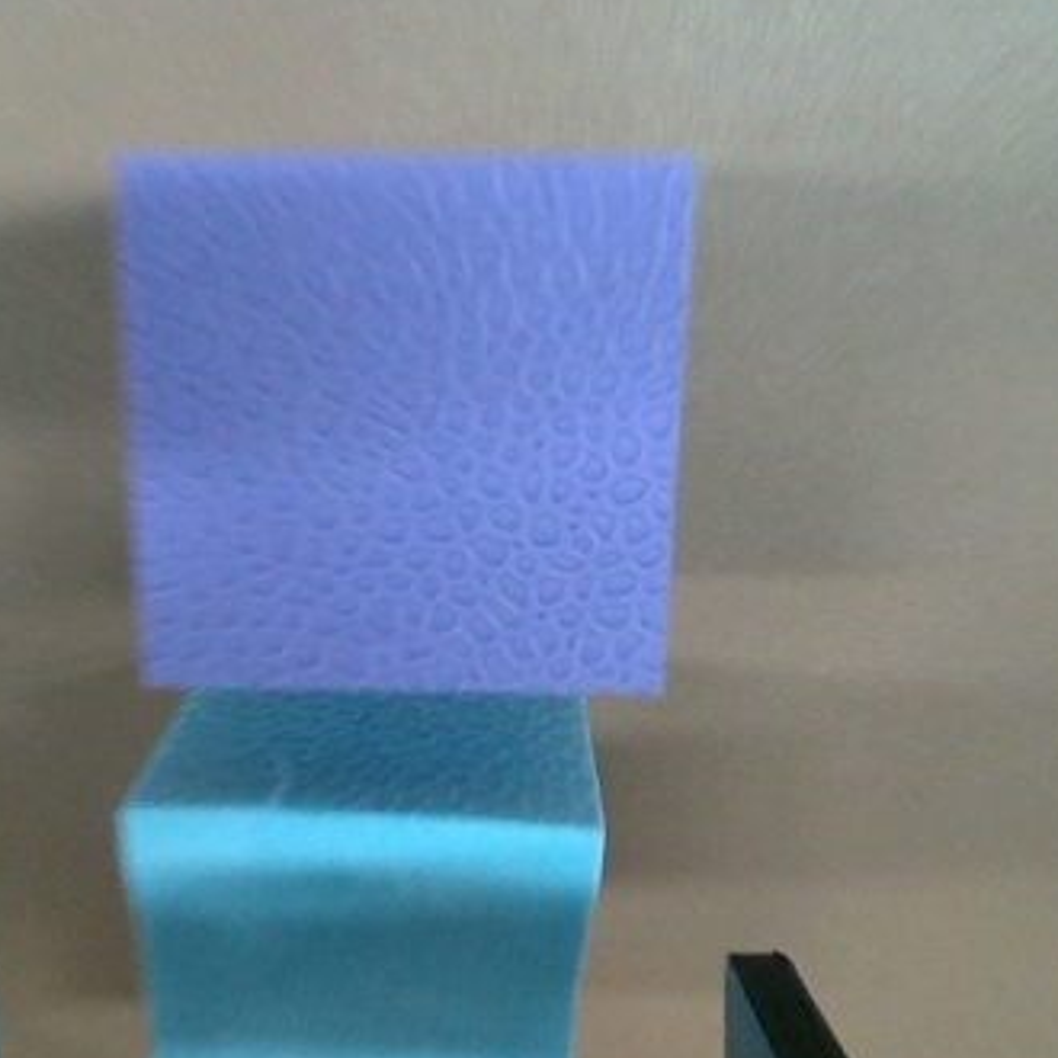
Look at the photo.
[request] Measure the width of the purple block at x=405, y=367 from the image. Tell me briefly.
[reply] Around 6.0 cm, I'd say.
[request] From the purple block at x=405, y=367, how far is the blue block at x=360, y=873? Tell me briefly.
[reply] About 5.6 cm, straight-line.
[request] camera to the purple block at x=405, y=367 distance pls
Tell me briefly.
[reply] 13.4 cm from the camera.
